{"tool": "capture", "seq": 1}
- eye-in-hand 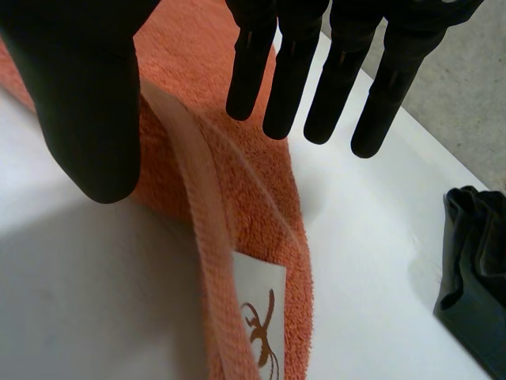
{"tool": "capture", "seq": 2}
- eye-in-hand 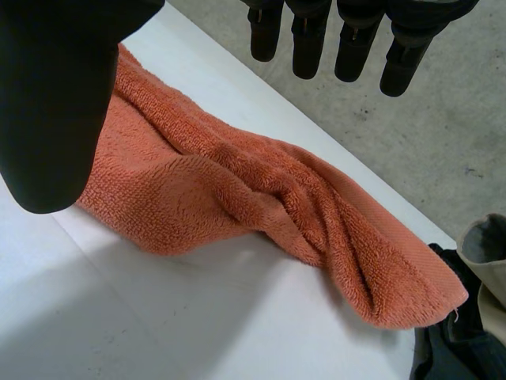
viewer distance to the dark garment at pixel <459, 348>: 22.1 cm
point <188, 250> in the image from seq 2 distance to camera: 18.1 cm
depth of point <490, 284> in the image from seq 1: 21.2 cm
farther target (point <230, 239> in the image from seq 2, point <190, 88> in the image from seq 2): point <190, 88> in the image from seq 2
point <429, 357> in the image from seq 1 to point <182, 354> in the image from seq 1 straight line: 14.7 cm
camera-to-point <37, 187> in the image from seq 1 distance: 11.7 cm
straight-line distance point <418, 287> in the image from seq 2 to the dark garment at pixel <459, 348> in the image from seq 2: 7.0 cm
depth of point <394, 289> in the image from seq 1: 19.6 cm
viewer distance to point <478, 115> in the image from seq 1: 48.9 cm
